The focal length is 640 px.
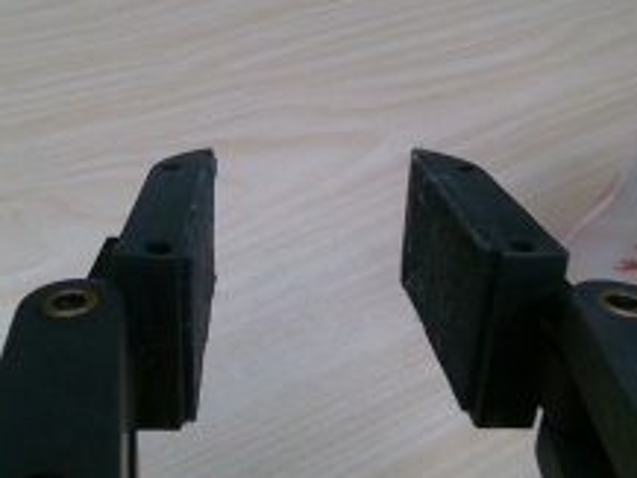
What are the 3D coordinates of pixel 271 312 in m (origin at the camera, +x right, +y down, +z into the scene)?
(-0.014, 0.022, 0.191)

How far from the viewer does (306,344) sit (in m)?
0.187

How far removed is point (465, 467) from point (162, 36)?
19.4cm

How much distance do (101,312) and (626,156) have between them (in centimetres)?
24.7

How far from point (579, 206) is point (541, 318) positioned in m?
0.174

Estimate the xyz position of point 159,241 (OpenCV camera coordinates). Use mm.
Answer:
(-21, 0, 81)

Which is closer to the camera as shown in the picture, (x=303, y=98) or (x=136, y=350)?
(x=136, y=350)

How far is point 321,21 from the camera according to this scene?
0.919 feet

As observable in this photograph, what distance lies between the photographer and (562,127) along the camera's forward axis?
26.7 centimetres

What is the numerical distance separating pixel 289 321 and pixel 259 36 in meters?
0.135

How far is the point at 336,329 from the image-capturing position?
0.629ft

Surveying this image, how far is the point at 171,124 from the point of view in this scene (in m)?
0.228

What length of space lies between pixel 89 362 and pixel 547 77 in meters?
0.268

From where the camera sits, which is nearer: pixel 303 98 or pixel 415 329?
pixel 415 329

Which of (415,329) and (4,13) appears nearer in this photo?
(415,329)

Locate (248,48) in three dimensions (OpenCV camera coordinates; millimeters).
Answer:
(-30, -79, 260)

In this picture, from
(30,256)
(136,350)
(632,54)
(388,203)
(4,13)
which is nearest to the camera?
(136,350)

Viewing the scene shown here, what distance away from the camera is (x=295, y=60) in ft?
0.858

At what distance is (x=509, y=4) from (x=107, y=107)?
0.672ft

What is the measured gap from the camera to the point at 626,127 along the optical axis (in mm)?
275

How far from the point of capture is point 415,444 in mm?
176

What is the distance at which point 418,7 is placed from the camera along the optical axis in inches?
11.85

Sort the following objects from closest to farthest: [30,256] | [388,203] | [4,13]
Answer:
[30,256] < [388,203] < [4,13]
